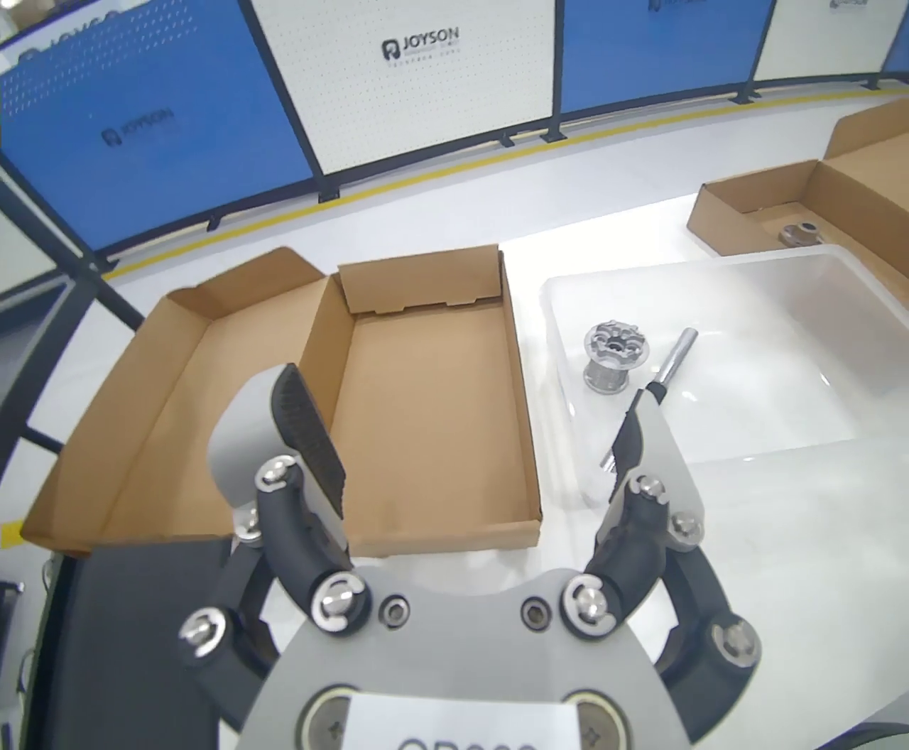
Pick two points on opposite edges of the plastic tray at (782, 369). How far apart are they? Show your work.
Physical size ≈ 18.7 cm
Edge pixels: (713, 258), (755, 456)
Size in pixels = √((755 - 713)² + (456 - 258)²) = 202 px
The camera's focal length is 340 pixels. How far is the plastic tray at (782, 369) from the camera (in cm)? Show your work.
Depth = focal length × physical size / size in pixels = 340 × 18.7 / 202 = 31.5 cm
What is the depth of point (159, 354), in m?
0.41
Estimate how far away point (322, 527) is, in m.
0.08
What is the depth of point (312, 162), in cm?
157.8
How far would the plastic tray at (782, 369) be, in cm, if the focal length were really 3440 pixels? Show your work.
Depth = focal length × physical size / size in pixels = 3440 × 18.7 / 202 = 318.5 cm
